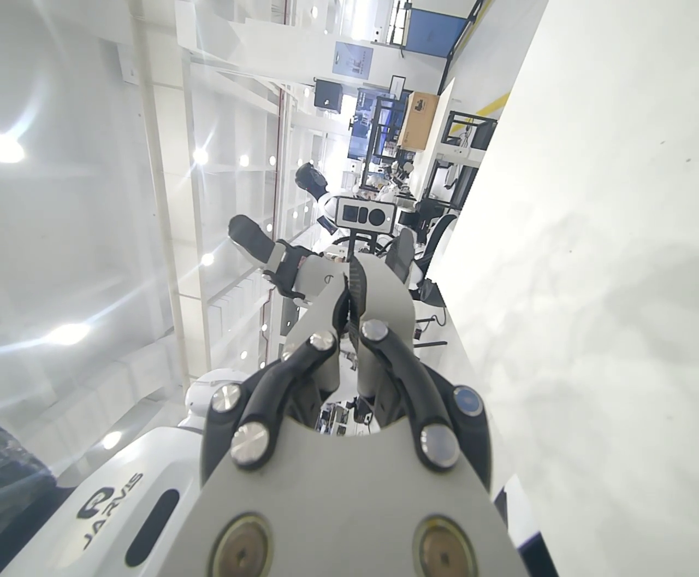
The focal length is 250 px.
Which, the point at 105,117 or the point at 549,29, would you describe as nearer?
the point at 549,29

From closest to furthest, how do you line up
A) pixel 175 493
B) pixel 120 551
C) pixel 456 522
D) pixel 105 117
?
pixel 456 522 → pixel 120 551 → pixel 175 493 → pixel 105 117

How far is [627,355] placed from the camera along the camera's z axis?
163 mm

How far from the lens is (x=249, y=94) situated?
13.103 ft

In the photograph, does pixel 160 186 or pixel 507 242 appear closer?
pixel 507 242

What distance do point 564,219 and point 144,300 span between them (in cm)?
483.9

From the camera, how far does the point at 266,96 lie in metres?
4.276

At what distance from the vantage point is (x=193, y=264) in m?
3.679

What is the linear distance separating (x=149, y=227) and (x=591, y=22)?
14.971 feet

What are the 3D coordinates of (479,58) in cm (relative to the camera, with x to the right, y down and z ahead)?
(131.9, -247.5, 282.7)

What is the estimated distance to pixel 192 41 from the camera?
2743mm

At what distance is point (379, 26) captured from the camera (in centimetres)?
406.3

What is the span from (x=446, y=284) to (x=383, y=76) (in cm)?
462.0

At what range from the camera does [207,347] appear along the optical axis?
4.138 m

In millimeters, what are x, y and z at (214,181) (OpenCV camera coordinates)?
(-2407, -1431, 3860)

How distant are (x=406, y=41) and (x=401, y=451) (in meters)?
5.075

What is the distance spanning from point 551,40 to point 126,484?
32.45 inches

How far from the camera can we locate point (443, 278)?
589 mm

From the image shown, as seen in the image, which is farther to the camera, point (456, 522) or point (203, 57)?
point (203, 57)

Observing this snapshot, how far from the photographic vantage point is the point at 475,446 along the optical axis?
6.3cm

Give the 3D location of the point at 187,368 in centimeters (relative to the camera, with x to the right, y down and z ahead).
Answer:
(-312.1, 169.1, 423.4)

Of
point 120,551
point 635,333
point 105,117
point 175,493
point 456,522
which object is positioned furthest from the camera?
point 105,117

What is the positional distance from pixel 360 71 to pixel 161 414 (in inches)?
252.79
